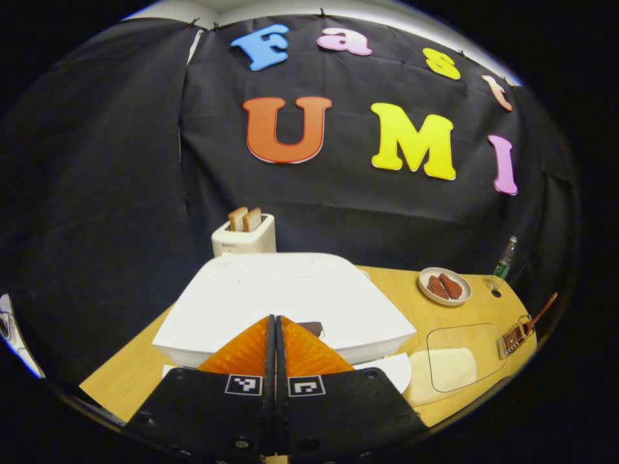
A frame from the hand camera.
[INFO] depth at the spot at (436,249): 68 cm.
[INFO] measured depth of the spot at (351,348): 14 cm.
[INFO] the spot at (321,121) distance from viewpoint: 58 cm.
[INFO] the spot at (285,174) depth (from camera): 64 cm.
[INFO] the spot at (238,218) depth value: 46 cm.
